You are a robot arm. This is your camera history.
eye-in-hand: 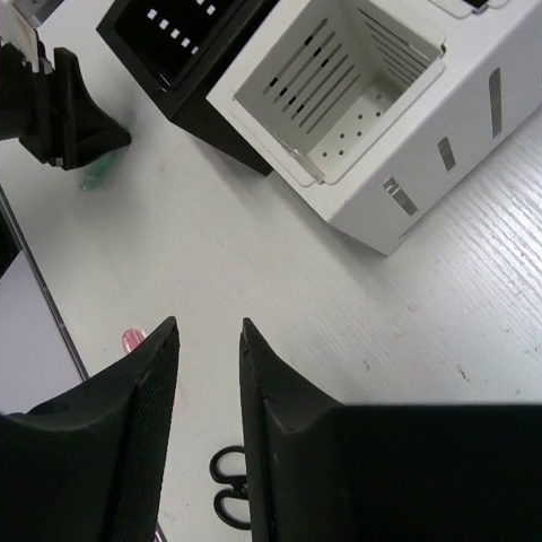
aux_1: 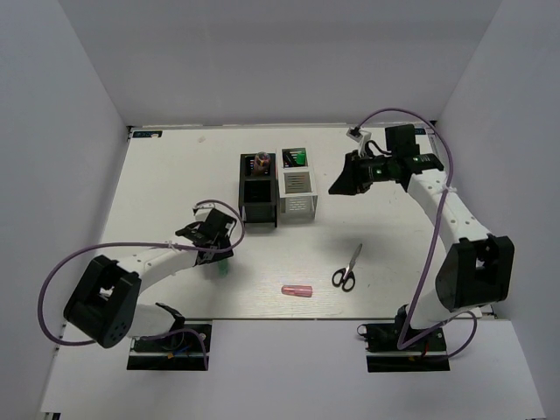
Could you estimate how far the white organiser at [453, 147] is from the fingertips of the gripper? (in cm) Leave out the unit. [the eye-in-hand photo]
16.8
